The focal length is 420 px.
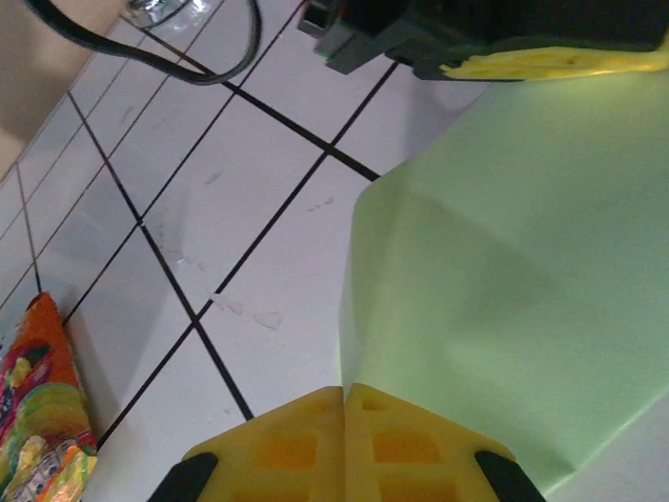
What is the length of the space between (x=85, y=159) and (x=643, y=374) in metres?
0.398

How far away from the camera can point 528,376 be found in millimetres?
106

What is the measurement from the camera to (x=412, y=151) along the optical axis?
0.521 ft

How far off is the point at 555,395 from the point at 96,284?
0.260 metres

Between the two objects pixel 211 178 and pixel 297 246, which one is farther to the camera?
pixel 211 178

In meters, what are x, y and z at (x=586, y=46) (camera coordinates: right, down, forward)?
(0.052, -0.042, 0.086)

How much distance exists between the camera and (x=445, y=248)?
0.434 ft

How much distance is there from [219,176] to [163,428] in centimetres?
12.8

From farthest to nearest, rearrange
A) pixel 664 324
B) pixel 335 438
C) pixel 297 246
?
pixel 297 246 → pixel 664 324 → pixel 335 438

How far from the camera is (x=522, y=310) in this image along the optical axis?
0.367ft

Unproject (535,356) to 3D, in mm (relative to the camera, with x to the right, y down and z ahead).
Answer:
(52, 27, 107)

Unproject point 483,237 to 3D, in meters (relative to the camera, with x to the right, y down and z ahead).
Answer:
(0.045, -0.004, 0.126)

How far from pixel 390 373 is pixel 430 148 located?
0.081 m

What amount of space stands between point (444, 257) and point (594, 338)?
4.7 cm

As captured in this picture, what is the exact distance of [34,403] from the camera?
0.197 meters

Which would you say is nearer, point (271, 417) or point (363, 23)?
point (271, 417)

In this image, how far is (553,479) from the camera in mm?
97

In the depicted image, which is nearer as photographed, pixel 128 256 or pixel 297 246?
pixel 297 246

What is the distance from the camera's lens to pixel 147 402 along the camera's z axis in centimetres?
19.1

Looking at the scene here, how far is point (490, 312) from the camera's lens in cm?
11.7

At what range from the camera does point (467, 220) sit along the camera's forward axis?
0.131m

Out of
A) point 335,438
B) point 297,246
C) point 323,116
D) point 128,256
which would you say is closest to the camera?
point 335,438

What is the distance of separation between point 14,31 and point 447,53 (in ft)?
1.824
